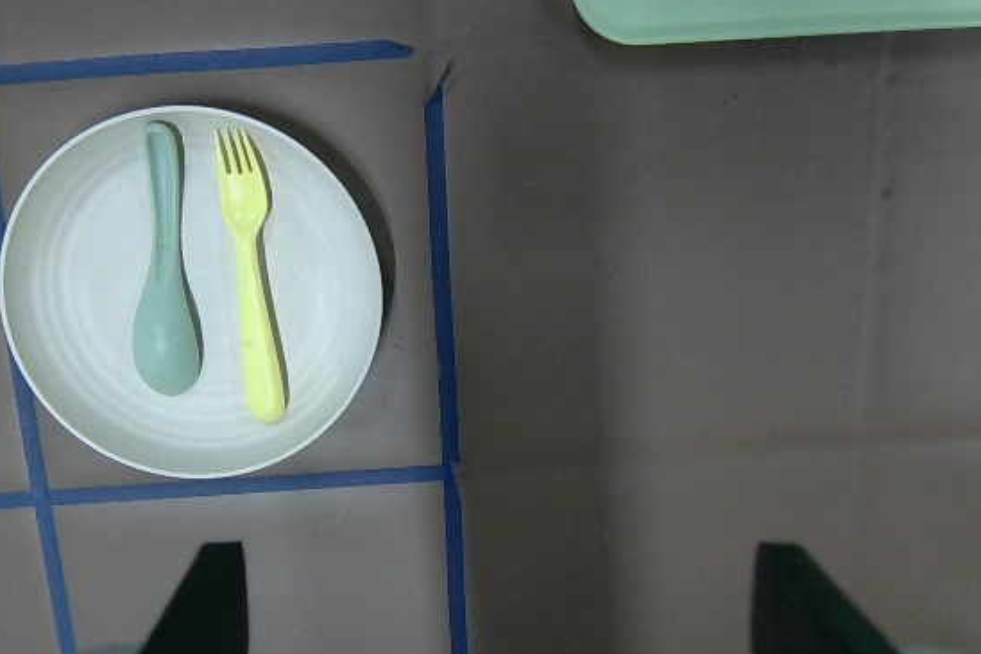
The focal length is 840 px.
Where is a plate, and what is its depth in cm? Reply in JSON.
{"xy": [76, 244], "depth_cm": 45.3}
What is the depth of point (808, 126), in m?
0.45
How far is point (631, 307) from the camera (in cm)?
46.7
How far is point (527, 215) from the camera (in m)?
0.46
